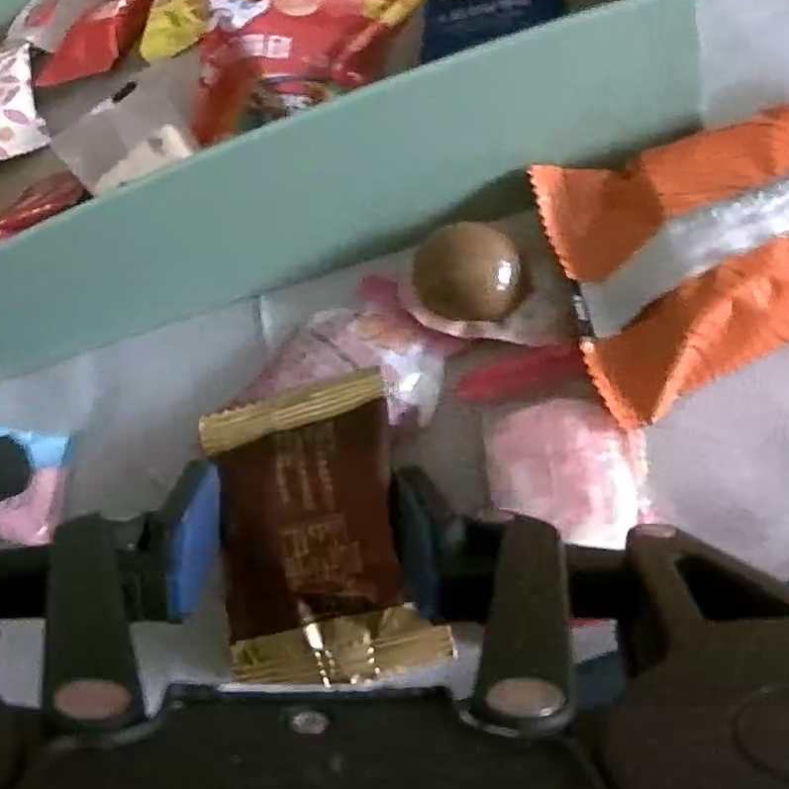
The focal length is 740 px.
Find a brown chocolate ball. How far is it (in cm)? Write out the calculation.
Pixel: (466, 275)
Edge pixels: (412, 271), (526, 271)
Span in the image = 526 - 412 = 114 px
Real span ≈ 2.9 cm
Depth = focal length * real span / span in the image = 740 * 2.9 / 114 = 18.8 cm
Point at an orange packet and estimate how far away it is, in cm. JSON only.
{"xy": [741, 240], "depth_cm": 13.9}
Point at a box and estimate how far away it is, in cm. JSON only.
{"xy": [345, 181], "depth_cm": 18.1}
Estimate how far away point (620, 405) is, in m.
0.146
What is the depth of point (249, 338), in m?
0.214
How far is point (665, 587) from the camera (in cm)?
7.0
